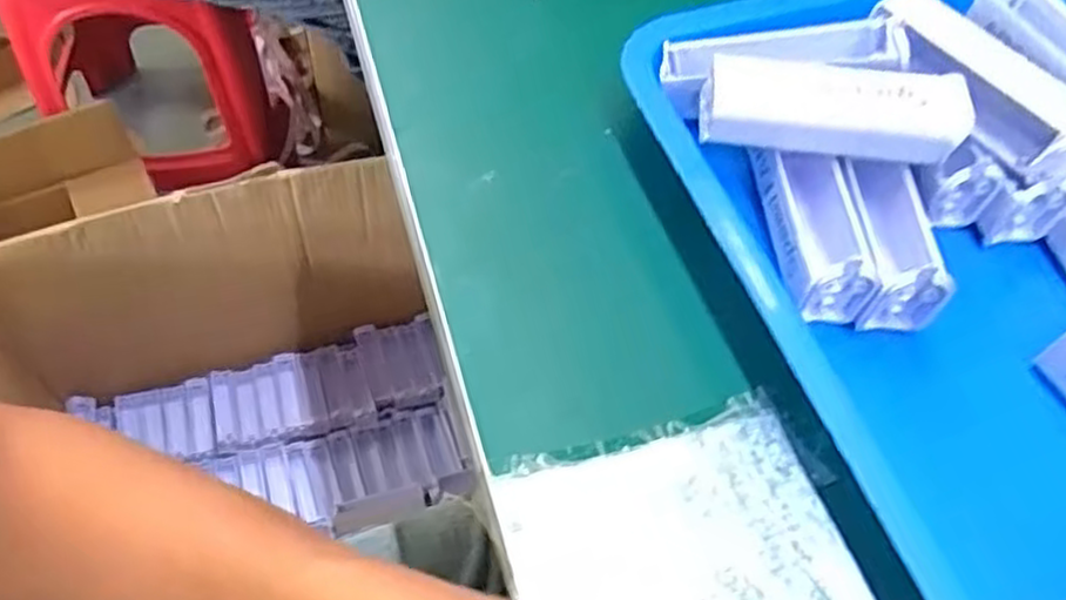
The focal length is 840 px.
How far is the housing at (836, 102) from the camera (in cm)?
35.3
